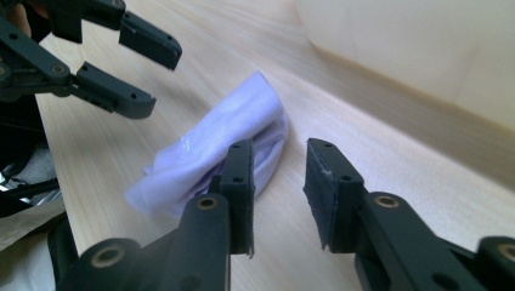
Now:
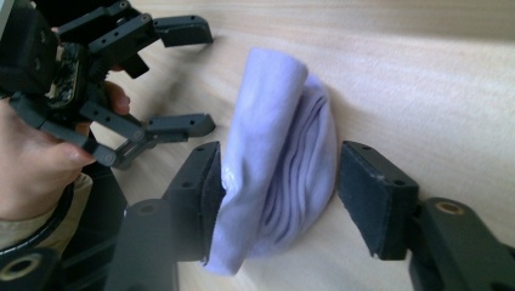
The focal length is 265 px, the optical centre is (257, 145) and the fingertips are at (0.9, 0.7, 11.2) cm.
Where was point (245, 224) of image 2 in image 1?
[179, 186]
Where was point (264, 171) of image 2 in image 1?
[212, 159]
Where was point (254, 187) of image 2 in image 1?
[199, 165]
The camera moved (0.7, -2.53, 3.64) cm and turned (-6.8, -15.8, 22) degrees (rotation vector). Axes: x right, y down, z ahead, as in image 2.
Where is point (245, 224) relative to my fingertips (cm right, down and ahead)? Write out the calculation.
Match in image 1: (179, 186)
Lens distortion: small
Corrected for the turn = (179, 186) rotated by (6.8, 15.8, -22) degrees = (267, 165)
Disparity in y = 165 − 224 = -59 px
Pixels from centre = 165 − 145 = 20 px
Depth = (focal length × move down − pixels from centre × move ahead) / disparity = (265 × (-2.53) − 20 × 3.64) / (-59) = (-670.45 − 72.8) / (-59) = -743.25 / (-59) = 12.6 cm
Right of the camera = (x − centre x) × depth / focal length = (245 − 257) × 12.6 / 265 = -0.6 cm
Down from the camera = (y − centre y) × depth / focal length = (224 − 145) × 12.6 / 265 = 3.8 cm
Offset = (right, down, depth) − fingertips = (-0.6, 3.8, 12.6) − (0.9, 0.7, 11.2) = (-1.5, 3.1, 1.4) cm
If I closed now, would that point be between the fingertips? no
